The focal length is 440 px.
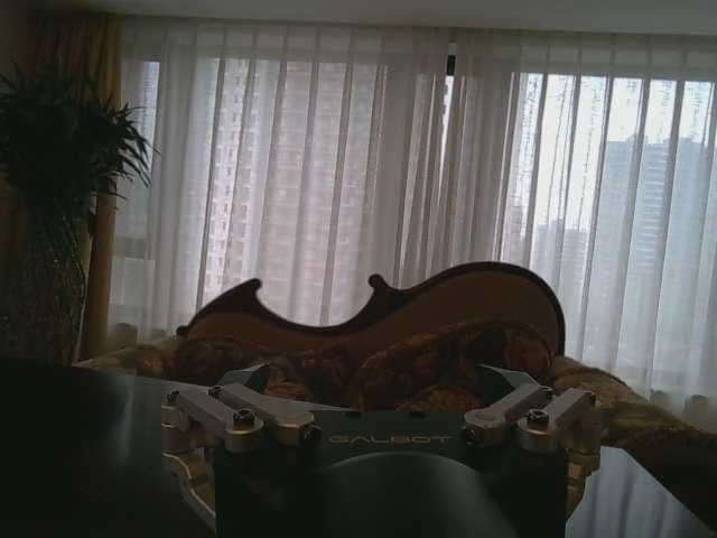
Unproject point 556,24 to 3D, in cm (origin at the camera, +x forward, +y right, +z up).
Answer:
(212.8, 99.0, 121.3)

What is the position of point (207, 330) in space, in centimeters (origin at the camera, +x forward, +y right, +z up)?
(194.3, -64.9, -26.0)

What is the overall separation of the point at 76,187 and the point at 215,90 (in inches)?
41.40

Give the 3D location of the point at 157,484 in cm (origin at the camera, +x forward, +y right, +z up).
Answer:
(43.8, -19.8, -21.5)

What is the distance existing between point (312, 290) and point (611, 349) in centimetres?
167.4

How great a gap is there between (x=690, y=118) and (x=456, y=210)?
130.9 cm

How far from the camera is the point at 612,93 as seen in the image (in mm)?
2357

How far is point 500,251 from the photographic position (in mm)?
2440

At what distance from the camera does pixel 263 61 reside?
100.94 inches

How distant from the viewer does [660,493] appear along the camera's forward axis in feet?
1.76

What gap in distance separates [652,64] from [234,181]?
239.2cm

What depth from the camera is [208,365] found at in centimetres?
169.3

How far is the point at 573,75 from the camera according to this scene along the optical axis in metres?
2.39

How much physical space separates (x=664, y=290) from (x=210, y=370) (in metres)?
2.32

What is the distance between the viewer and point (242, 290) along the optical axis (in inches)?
78.24

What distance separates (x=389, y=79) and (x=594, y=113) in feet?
3.74

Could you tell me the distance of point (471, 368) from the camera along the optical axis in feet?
5.15

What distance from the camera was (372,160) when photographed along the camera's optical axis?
2.50m
